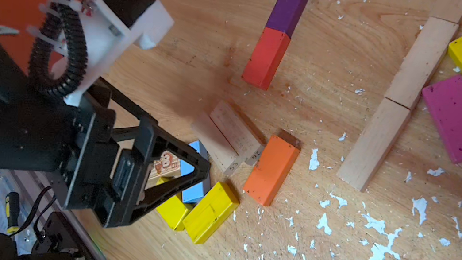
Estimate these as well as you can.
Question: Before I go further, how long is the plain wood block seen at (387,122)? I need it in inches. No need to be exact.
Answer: 3 in

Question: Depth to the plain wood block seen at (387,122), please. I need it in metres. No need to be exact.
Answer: 0.25 m

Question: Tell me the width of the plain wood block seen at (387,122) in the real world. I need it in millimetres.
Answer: 26 mm

